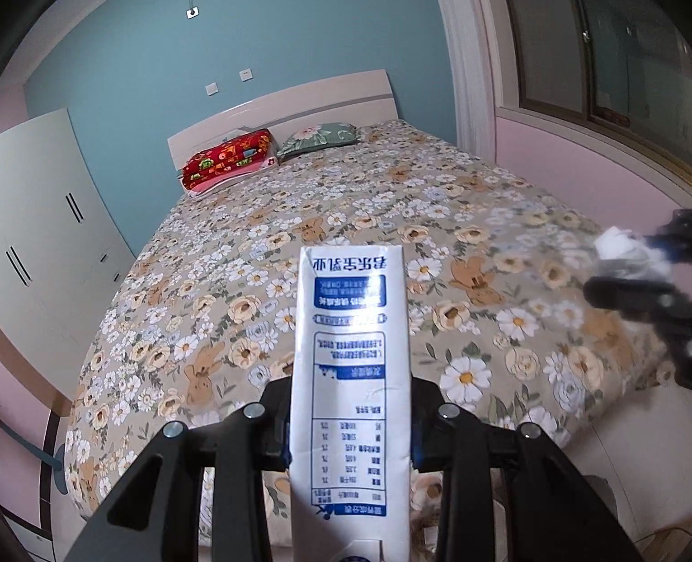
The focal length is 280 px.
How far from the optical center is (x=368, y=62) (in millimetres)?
1620

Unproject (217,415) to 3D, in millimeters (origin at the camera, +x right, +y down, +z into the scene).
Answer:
(-237, 243, 424)

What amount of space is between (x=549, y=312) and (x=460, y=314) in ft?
0.61

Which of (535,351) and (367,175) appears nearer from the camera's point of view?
(535,351)

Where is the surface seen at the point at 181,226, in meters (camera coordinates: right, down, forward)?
(-0.889, -0.301, 1.292)

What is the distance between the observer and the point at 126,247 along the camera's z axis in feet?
6.66

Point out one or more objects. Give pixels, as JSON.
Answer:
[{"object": "paper", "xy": [623, 248]}]

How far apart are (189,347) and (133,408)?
0.22 m

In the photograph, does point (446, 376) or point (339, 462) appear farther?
point (446, 376)

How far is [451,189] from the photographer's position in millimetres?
874

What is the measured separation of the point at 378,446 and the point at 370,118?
2209 millimetres

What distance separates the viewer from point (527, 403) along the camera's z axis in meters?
0.32

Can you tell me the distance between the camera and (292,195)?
1.14m

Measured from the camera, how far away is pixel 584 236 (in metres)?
0.54

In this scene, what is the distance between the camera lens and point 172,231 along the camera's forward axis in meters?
1.28

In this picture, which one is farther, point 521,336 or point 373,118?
point 373,118

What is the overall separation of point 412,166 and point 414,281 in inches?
29.22

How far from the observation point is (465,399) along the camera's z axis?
0.35 m
